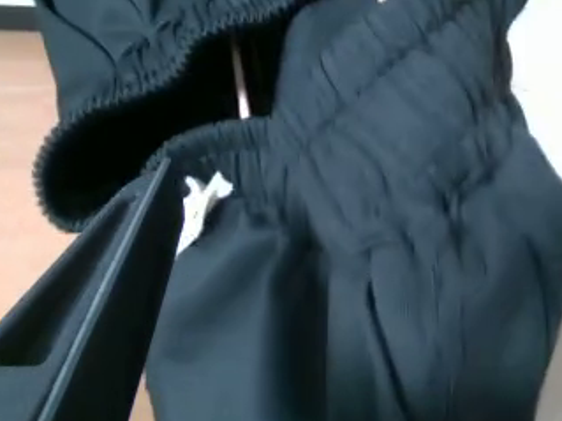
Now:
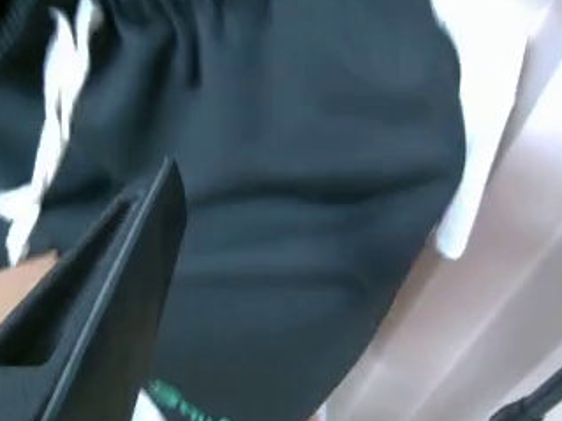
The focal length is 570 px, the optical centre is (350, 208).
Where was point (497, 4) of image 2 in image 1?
out of view
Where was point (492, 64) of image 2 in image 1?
out of view
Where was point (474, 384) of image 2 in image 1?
out of view
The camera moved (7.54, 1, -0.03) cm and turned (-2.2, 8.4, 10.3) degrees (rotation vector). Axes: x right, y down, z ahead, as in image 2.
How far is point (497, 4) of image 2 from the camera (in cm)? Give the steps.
In image 1: out of view, so can't triangulate
Depth by eye ≈ 54.9 cm
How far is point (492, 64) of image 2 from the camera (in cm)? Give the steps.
In image 1: out of view, so can't triangulate
Depth by eye ≈ 57.4 cm
